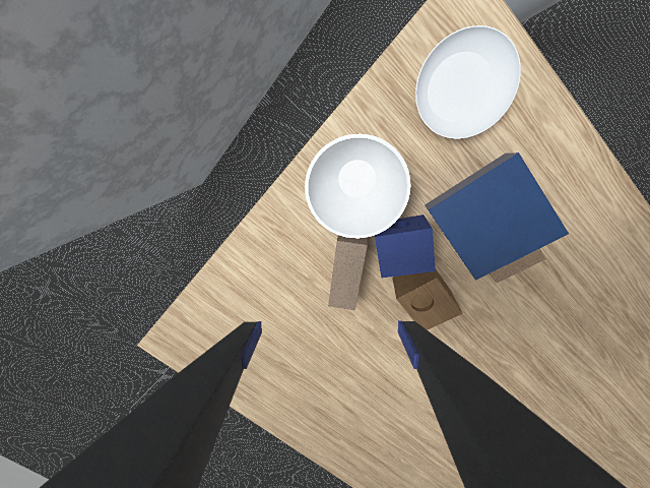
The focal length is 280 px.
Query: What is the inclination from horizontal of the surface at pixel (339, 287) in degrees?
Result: 0°
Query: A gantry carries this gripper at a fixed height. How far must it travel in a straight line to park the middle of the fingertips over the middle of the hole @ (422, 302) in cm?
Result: 19.2 centimetres
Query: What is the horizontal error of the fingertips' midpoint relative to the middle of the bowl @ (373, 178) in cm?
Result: 2.8 centimetres
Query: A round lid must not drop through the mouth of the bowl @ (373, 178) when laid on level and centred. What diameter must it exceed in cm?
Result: 12.7 centimetres
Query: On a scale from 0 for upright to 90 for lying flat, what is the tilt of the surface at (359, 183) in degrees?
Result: 90°
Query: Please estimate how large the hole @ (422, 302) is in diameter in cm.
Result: 3.5 centimetres
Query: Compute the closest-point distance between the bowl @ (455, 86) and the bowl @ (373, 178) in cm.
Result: 5.6 centimetres
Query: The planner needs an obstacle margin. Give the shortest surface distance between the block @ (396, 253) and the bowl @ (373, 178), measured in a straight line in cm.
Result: 1.1 centimetres
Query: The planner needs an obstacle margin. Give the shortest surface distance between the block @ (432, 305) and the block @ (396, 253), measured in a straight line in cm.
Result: 0.8 centimetres
